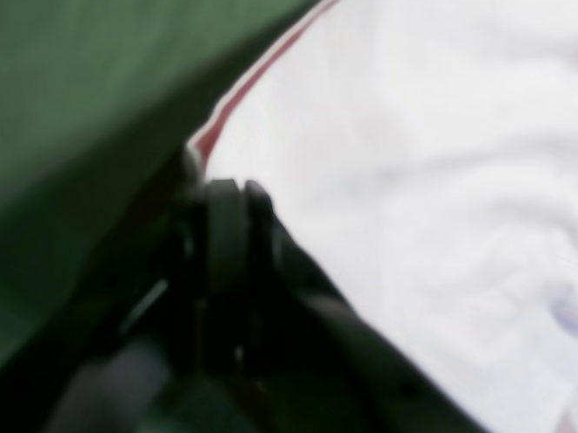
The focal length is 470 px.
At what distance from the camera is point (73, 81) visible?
136 mm

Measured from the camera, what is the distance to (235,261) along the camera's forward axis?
3.86 inches

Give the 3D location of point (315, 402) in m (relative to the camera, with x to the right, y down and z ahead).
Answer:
(0.004, 0.030, 0.076)

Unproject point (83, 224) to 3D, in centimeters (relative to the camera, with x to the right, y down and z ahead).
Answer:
(-6.6, 0.2, 14.5)

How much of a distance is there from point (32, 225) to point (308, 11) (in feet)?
0.448

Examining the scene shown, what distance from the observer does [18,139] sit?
0.418ft

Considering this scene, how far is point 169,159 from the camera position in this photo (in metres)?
0.164

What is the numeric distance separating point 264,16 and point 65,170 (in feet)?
0.318

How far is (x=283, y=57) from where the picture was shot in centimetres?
19.0

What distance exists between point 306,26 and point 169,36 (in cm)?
6.3

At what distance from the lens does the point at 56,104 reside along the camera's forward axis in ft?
0.438

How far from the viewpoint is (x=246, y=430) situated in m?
0.208

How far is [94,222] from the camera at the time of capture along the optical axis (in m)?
0.147

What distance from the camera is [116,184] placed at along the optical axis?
5.94 inches

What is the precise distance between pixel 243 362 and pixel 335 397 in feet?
0.112

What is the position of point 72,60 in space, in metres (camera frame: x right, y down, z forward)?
(-0.065, -0.047, 0.136)

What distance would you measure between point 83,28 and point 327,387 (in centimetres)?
12.5

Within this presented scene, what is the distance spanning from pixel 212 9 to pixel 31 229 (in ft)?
0.322
